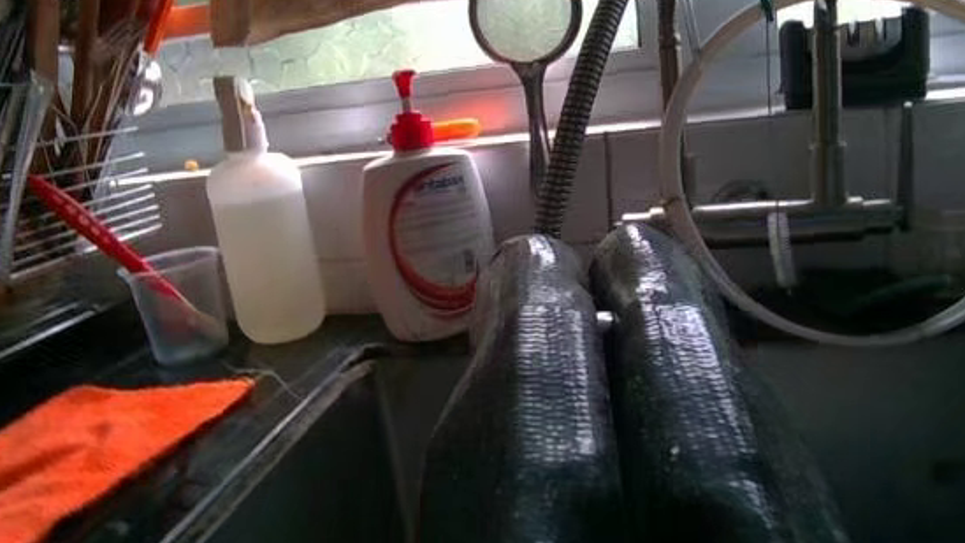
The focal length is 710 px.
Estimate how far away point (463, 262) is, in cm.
49.9
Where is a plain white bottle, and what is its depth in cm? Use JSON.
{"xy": [262, 238], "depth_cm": 52.6}
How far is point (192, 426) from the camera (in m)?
0.408
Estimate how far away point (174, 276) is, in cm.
51.4
